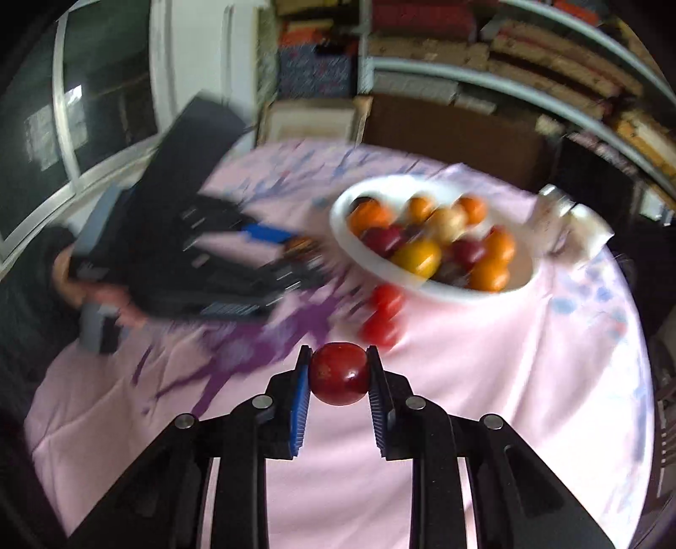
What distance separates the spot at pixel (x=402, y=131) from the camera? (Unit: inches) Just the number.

39.5

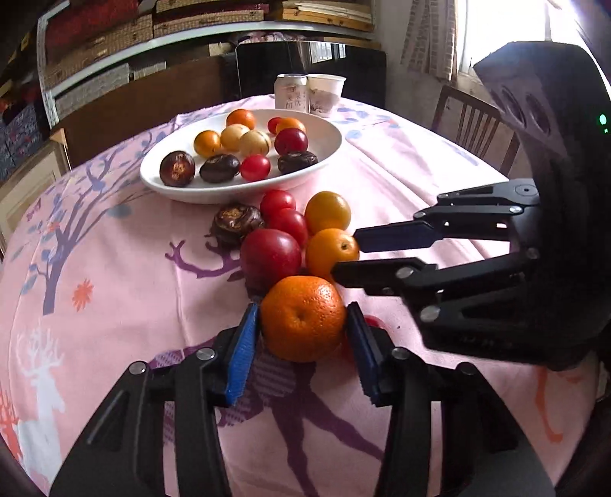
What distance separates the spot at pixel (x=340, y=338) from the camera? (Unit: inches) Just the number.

4.4

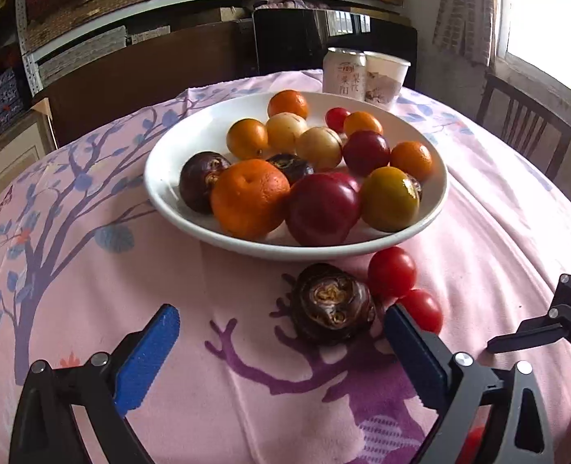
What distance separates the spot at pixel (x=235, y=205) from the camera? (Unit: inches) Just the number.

5.2

